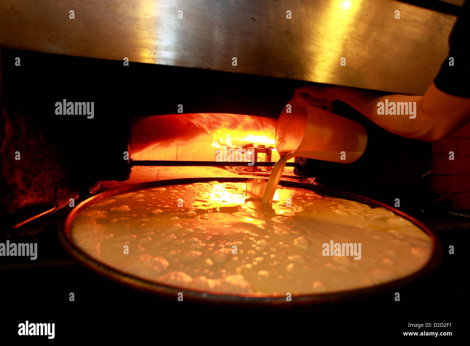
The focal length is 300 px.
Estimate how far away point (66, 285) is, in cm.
85.3
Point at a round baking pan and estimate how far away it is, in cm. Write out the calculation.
Location: (225, 296)
Edges: (61, 242), (439, 262)
Span in the image = √((439 - 61)² + (262 - 242)²) = 379 px
Real span ≈ 84.0 cm
Depth = focal length × real span / span in the image = 300 × 84.0 / 379 = 66.5 cm
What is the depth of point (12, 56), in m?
0.902
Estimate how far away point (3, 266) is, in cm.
83.7
